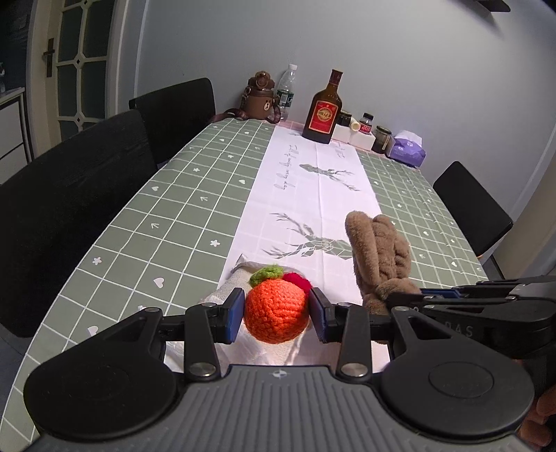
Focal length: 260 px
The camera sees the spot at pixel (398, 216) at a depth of 57 cm.
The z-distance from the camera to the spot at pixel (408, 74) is 76 cm.
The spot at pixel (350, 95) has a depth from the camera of 85 cm.
